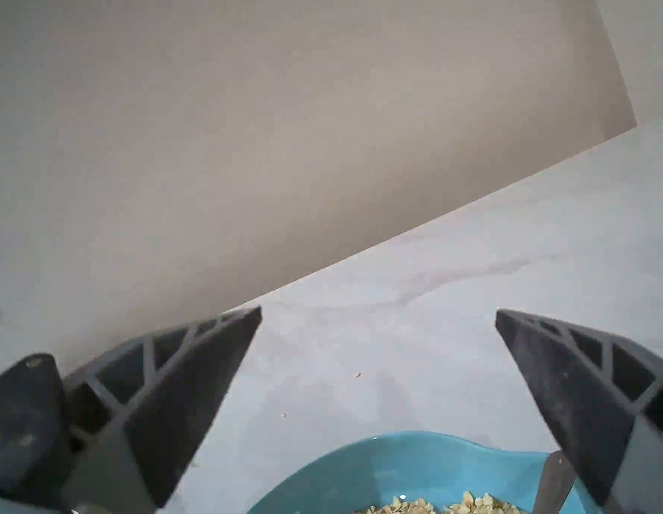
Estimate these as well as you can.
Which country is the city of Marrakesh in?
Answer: Morocco
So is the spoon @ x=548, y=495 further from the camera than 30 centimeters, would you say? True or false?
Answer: false
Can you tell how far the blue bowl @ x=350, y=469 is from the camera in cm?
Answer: 24.5 centimeters
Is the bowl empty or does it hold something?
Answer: It holds something.
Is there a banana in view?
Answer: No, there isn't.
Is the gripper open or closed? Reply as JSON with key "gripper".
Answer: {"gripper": "open"}
